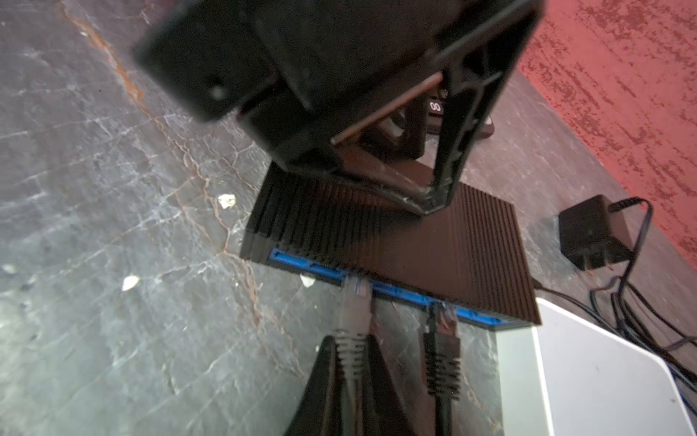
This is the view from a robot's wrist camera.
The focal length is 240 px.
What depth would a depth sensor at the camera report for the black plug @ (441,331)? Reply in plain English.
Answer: I'd say 0.104 m.
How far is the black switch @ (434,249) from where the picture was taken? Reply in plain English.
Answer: Around 0.111 m.
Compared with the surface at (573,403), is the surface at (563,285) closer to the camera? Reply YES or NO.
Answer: NO
